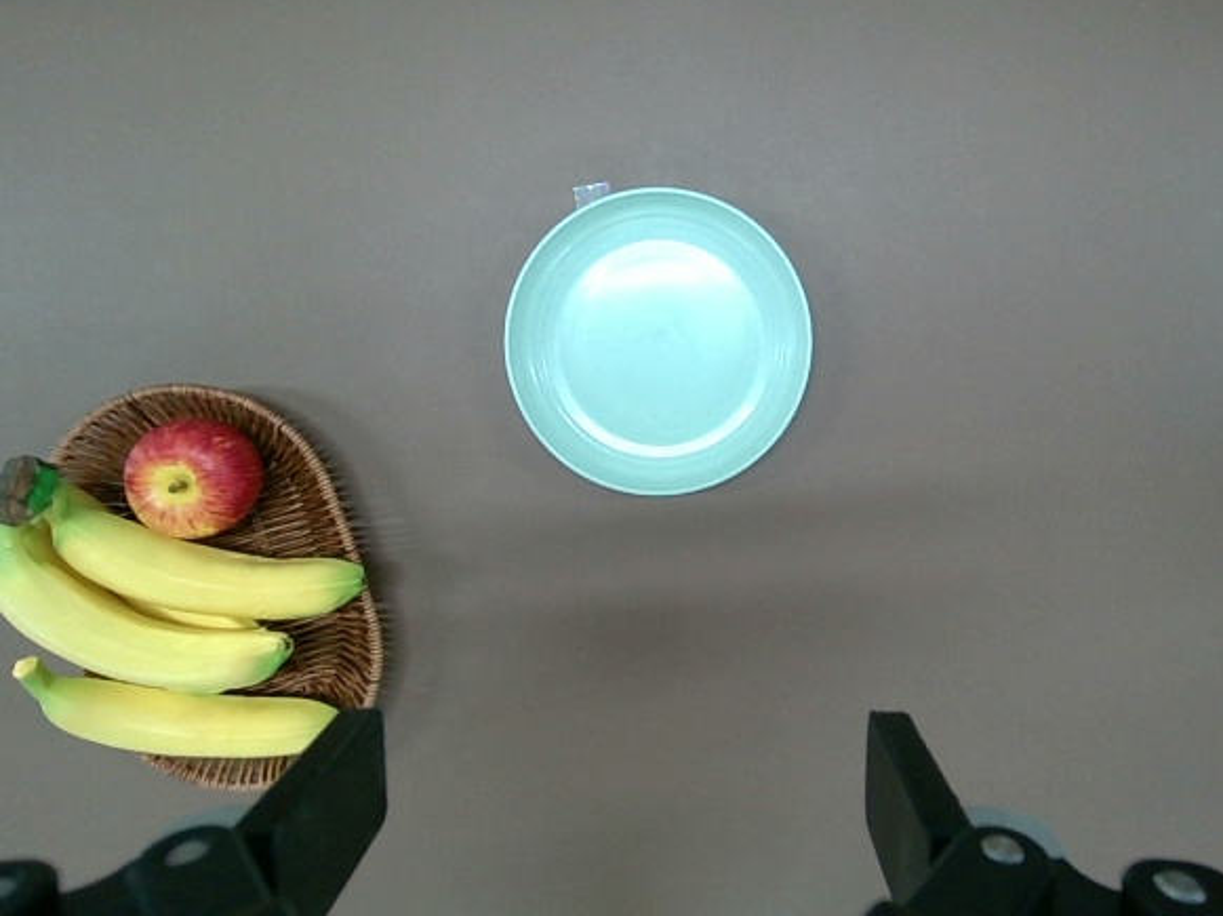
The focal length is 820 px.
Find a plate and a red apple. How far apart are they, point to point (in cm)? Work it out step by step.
Plate: pixel (657, 321), depth ≈ 54.1 cm
Red apple: pixel (194, 468), depth ≈ 50.0 cm
Gap across the image ≈ 30.0 cm
Depth gap = 54.1 - 50.0 = 4.1 cm
Total distance = √(gap across the image² + depth gap²) = √(30.0² + 4.1²) = 30.3 cm
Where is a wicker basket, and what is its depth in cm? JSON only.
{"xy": [297, 521], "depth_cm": 55.3}
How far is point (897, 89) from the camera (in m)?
0.529
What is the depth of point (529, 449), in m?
0.558
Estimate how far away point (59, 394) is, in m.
0.561
